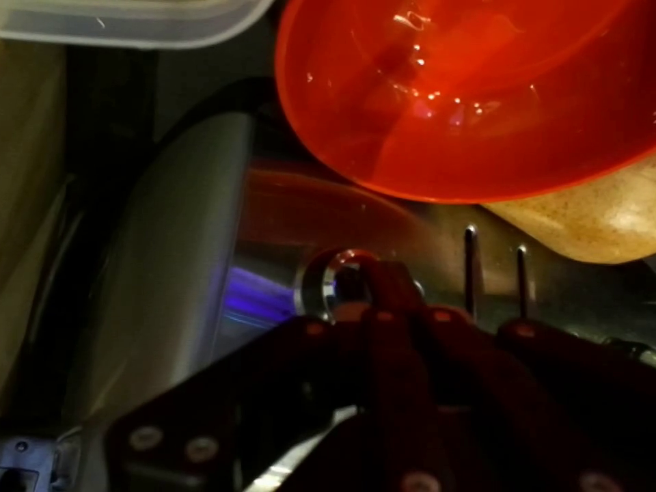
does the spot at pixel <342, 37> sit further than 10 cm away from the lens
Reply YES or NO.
YES.

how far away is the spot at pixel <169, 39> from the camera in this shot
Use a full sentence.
The camera is separated from the spot at pixel <169, 39> by 12.5 cm.

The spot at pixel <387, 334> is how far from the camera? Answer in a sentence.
The distance between the camera and the spot at pixel <387, 334> comes out to 12.0 cm.

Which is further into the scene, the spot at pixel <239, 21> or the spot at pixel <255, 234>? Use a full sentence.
Of the spot at pixel <239, 21> and the spot at pixel <255, 234>, the more remote from the camera is the spot at pixel <255, 234>.

